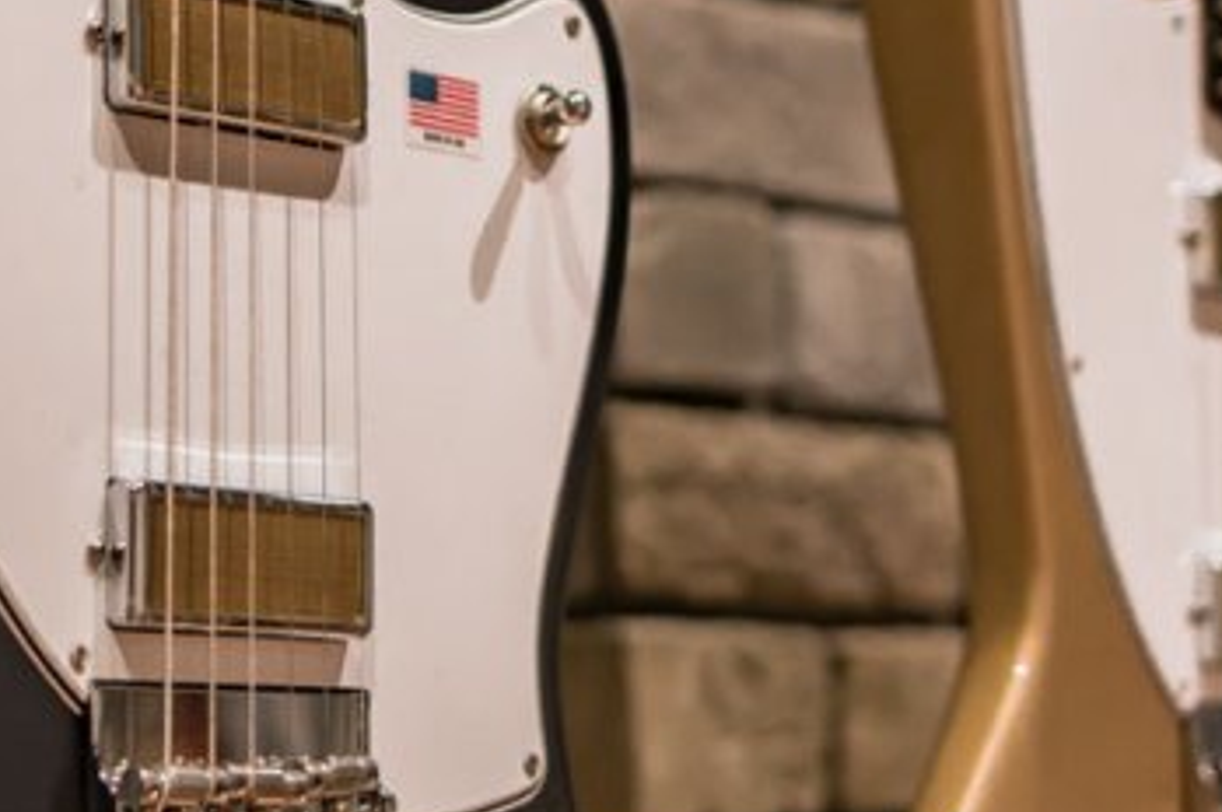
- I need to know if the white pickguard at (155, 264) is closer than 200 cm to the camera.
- Yep.
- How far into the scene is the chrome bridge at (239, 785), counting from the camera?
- 102 cm.
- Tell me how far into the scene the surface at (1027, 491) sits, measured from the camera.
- 123 cm.
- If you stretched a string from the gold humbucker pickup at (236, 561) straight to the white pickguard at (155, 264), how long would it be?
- 6 cm.
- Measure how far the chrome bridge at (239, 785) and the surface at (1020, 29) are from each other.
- 32 cm.
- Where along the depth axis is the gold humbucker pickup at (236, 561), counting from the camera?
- 103 cm.
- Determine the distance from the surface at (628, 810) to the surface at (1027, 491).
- 17 cm.
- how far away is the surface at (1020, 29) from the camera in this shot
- 124 cm.
